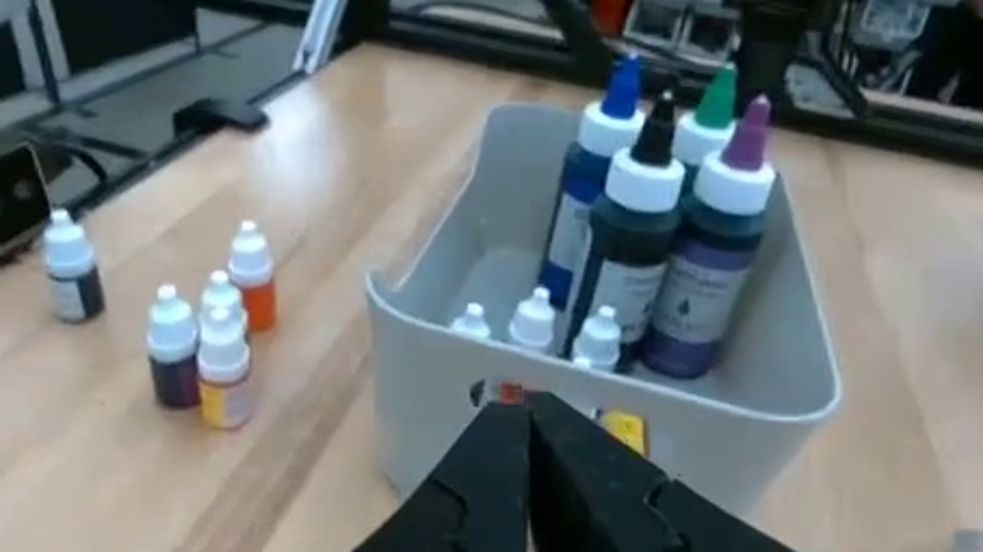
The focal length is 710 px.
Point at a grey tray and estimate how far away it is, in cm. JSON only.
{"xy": [735, 421], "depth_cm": 17.2}
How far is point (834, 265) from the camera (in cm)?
41.6
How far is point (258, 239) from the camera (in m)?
0.29
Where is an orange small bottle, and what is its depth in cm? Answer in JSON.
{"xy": [252, 263], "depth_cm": 29.1}
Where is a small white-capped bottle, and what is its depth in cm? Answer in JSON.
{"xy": [70, 254], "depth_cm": 28.3}
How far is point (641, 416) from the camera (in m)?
0.18
